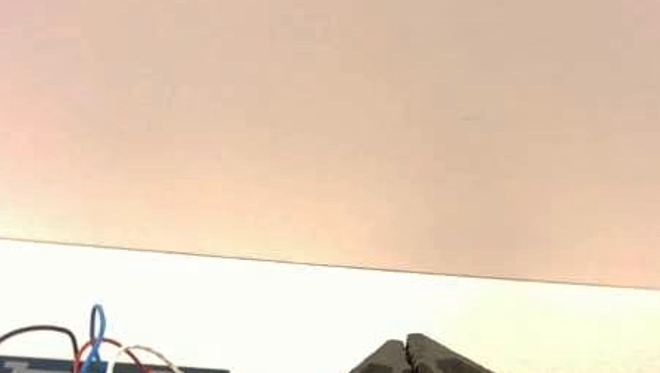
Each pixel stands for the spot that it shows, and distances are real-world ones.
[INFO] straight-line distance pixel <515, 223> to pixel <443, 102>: 13.6 centimetres
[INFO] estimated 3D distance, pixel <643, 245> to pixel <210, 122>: 39.5 centimetres
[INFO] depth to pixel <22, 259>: 63.0 centimetres
